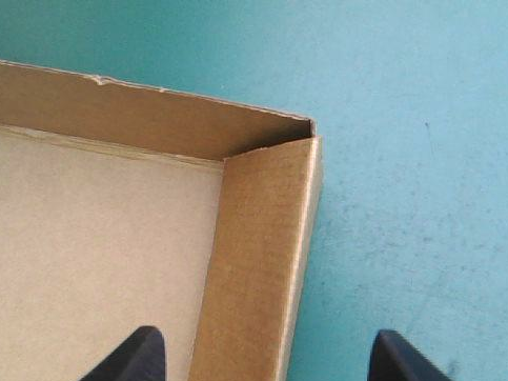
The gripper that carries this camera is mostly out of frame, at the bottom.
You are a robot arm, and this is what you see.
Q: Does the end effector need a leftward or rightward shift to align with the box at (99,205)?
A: left
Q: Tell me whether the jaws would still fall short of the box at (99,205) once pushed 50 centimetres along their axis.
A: nope
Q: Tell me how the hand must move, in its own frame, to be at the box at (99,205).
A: left: 10.5 centimetres, then down: 3.1 centimetres, then forward: 21.4 centimetres
